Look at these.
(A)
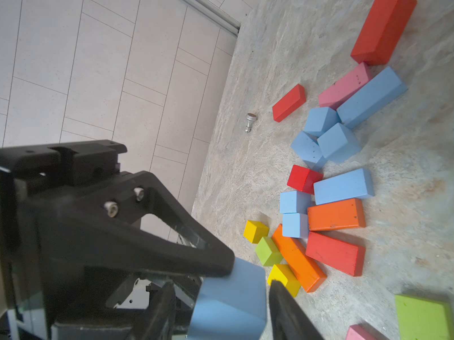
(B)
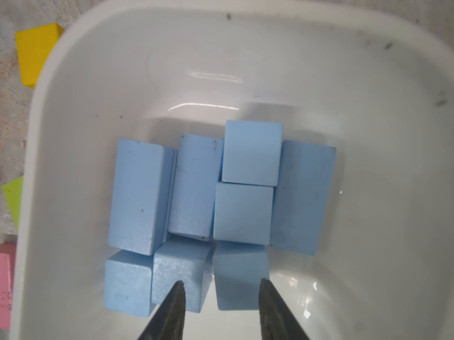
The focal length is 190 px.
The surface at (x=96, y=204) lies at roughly 111mm from the camera.
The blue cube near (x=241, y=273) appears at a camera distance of 103mm.
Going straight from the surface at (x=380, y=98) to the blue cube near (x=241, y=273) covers 101mm.
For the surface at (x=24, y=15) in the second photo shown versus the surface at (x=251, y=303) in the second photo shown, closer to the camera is the surface at (x=251, y=303) in the second photo shown.
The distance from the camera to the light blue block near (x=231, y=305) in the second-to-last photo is 79mm.
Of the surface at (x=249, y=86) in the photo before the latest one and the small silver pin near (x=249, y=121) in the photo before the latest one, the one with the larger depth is the surface at (x=249, y=86) in the photo before the latest one.
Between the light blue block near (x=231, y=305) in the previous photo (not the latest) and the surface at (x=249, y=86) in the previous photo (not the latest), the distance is 518mm.
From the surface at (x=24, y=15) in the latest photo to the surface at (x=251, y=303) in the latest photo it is 258mm.
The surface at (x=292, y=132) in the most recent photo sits 127mm from the camera.
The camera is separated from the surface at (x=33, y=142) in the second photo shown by 78mm.
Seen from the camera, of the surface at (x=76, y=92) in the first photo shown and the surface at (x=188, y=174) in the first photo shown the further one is the surface at (x=188, y=174) in the first photo shown.
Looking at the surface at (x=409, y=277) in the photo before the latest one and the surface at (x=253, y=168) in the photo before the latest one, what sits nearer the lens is the surface at (x=409, y=277) in the photo before the latest one.
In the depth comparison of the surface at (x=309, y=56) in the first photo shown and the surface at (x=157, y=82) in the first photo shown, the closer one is the surface at (x=309, y=56) in the first photo shown.
